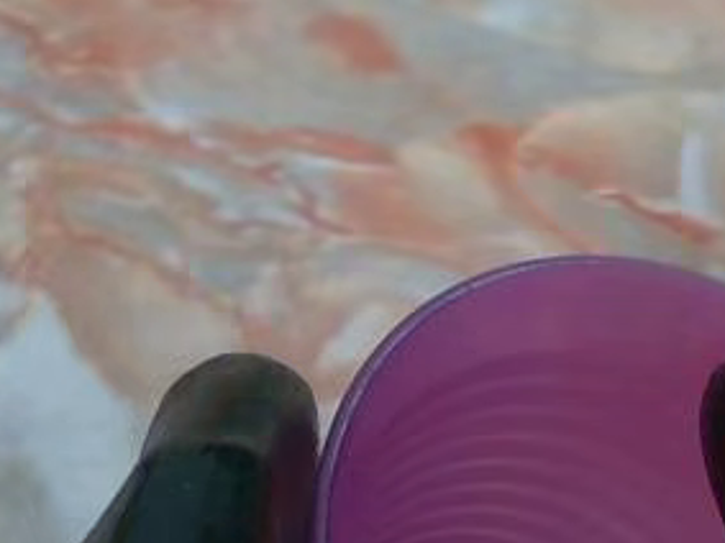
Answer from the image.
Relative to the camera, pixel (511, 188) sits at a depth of 25.0 centimetres.
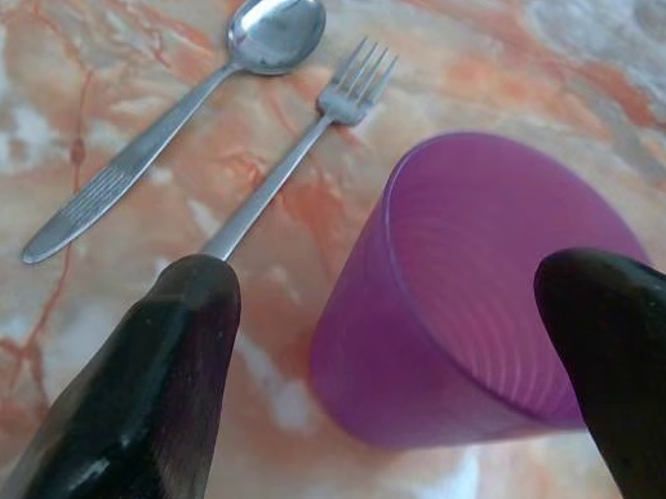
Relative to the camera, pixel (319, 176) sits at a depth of 21.1 centimetres.
